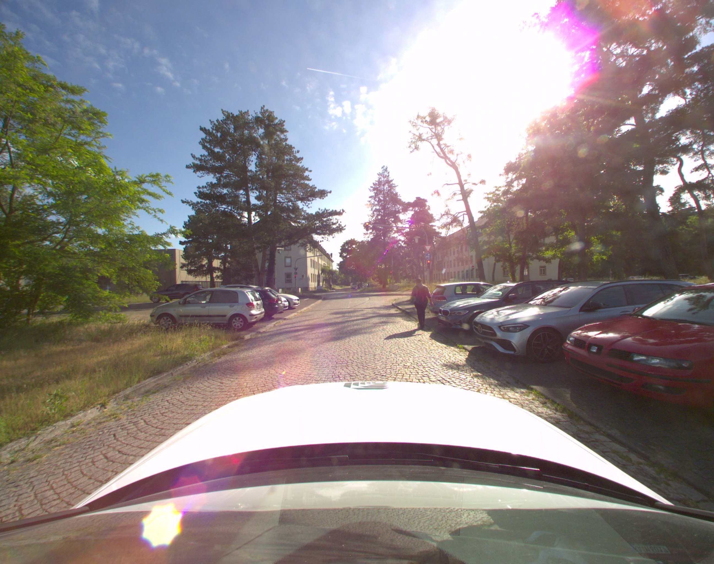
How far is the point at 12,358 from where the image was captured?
5.68m

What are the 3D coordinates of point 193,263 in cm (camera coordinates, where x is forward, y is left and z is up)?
(4993, 3154, 320)

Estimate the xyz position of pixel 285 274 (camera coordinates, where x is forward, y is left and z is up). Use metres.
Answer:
(58.26, 16.66, 1.37)

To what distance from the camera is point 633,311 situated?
14.1 ft

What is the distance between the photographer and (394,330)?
8487mm

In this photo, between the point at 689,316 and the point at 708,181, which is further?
the point at 708,181

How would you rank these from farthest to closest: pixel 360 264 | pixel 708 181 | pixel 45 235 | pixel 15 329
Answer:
pixel 360 264
pixel 708 181
pixel 45 235
pixel 15 329

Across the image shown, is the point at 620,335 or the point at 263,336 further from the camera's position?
the point at 263,336

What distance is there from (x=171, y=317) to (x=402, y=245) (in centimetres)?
4149

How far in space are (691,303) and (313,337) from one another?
7.59 meters

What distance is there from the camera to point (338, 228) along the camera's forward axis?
29027mm

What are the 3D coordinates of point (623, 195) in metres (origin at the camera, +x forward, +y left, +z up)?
(9.82, -9.61, 3.08)

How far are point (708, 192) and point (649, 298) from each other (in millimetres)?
9504

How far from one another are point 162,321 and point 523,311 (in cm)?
921

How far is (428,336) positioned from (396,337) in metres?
0.96

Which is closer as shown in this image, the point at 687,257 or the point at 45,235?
the point at 45,235

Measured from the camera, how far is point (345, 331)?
834 centimetres

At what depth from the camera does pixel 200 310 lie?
30.6 feet

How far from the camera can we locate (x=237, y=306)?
948 cm

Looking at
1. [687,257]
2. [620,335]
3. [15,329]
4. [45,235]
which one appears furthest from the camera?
[687,257]

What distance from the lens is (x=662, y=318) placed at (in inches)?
140

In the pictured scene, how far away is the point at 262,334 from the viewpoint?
8.77 m

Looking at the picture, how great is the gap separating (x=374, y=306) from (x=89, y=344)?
43.5 ft
